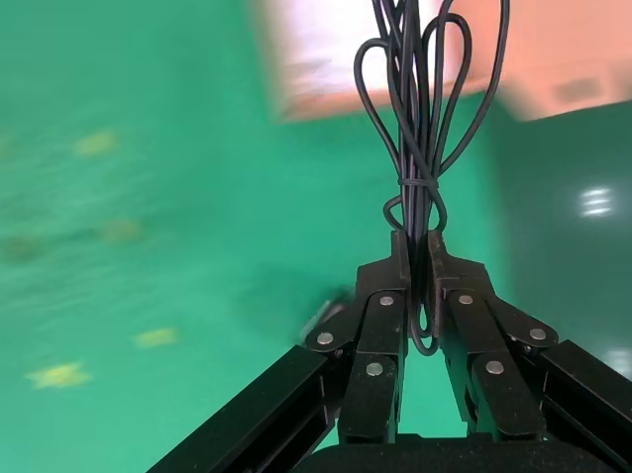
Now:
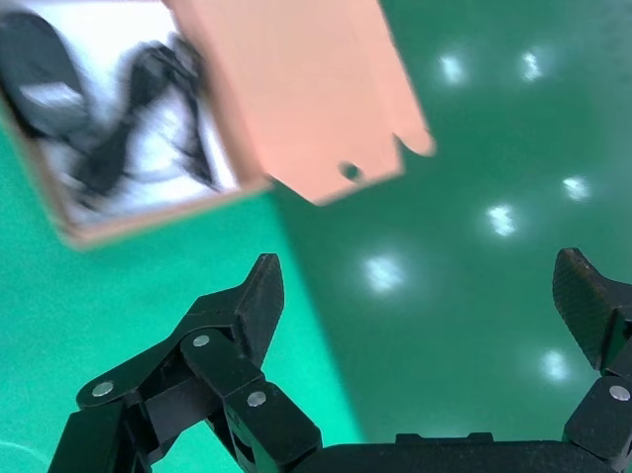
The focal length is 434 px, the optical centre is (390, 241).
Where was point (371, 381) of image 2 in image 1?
hidden
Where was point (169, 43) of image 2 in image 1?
out of view
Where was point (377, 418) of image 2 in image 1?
hidden
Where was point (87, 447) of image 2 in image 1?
on the gripper
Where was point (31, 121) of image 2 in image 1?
out of view
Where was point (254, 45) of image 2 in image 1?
out of view
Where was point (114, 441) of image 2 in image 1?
on the gripper
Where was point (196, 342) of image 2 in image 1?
on the gripper
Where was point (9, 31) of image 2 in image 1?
out of view
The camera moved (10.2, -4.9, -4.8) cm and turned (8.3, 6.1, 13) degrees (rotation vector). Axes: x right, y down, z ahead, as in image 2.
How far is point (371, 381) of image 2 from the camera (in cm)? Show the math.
Same point in image 1: hidden, so can't triangulate
Depth by eye ≈ 51.4 cm
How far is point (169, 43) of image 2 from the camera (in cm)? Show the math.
Same point in image 1: out of view, so can't triangulate
Depth by eye ≈ 45.0 cm
